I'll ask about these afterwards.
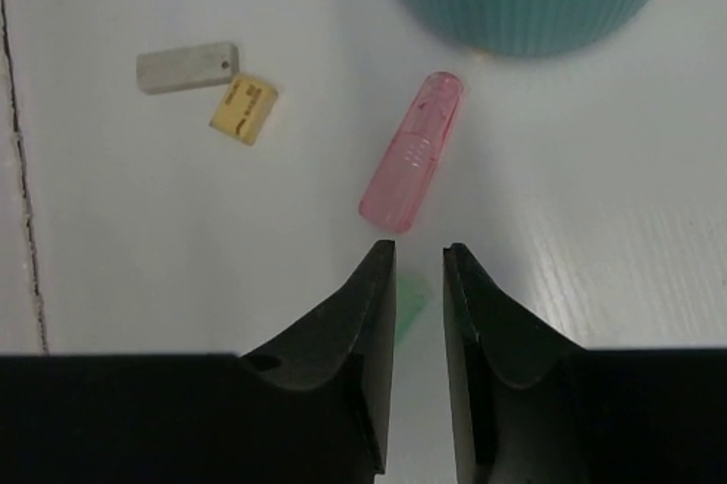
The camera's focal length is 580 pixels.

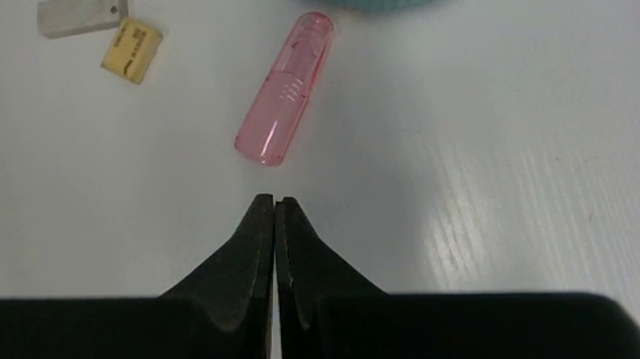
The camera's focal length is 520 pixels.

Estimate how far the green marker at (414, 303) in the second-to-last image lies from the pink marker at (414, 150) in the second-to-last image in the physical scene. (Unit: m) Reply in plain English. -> The distance of the pink marker at (414, 150) in the second-to-last image from the green marker at (414, 303) in the second-to-last image is about 0.074 m.
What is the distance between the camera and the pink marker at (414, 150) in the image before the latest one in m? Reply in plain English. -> The image puts the pink marker at (414, 150) in the image before the latest one at a depth of 0.283 m.
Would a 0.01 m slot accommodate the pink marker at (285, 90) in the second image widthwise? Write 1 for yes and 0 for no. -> 0
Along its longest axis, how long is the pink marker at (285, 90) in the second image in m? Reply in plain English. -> The maximum extent of the pink marker at (285, 90) in the second image is roughly 0.085 m.
